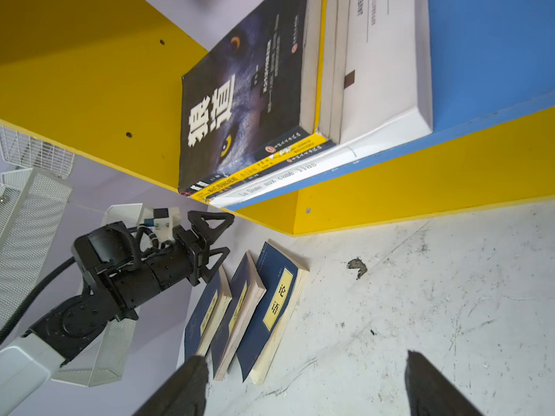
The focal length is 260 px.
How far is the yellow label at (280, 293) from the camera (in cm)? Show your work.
Physical size ≈ 9.1 cm
Edge pixels: (267, 327), (289, 271)
Size in pixels = sqrt((289 - 267)^2 + (327 - 271)^2) = 60 px
Depth = focal length * physical size / size in pixels = 260 * 9.1 / 60 = 39.4 cm
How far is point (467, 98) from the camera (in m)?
0.155
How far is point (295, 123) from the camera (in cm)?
17.5
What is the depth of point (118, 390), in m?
0.591
